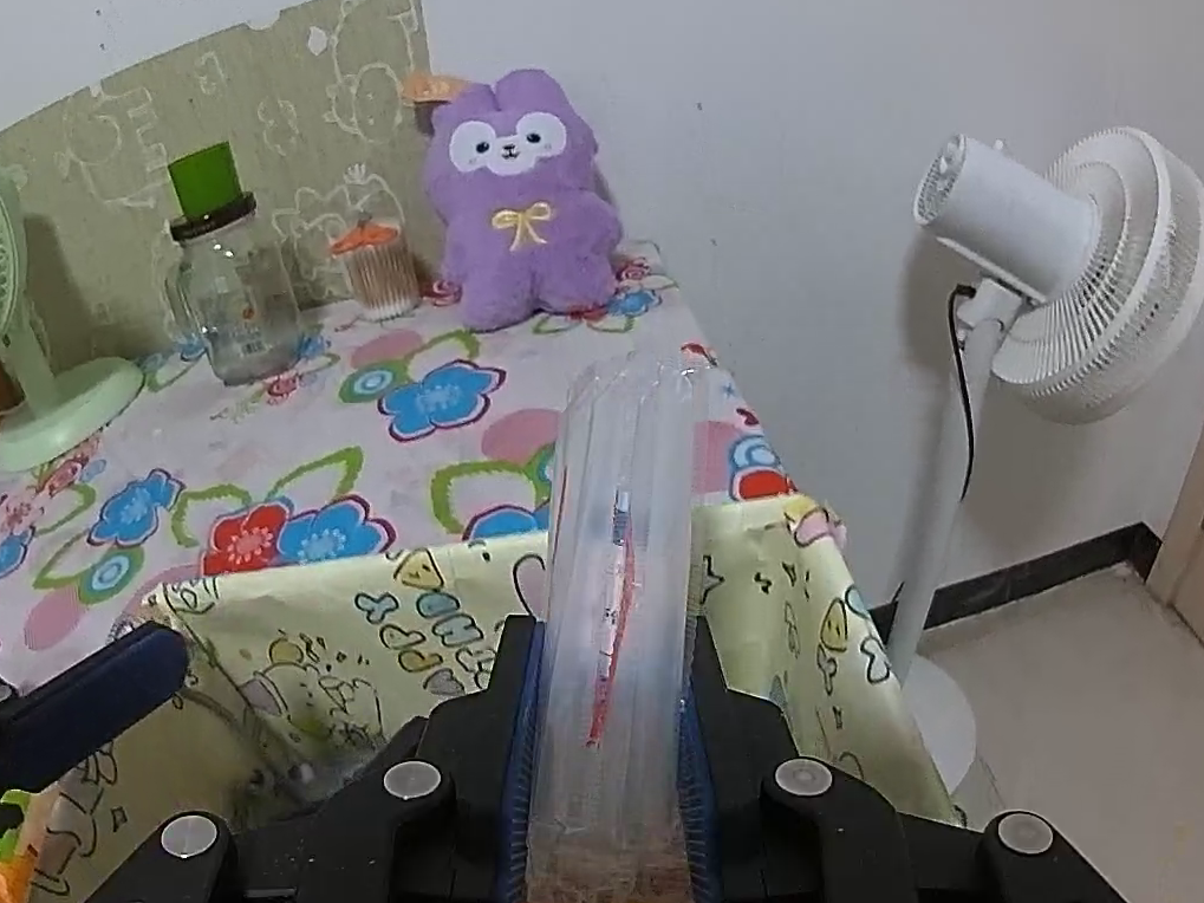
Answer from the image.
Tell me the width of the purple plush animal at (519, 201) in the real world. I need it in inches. 5.1 inches
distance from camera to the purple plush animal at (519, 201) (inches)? 19.9 inches
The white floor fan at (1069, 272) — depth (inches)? 20.2 inches
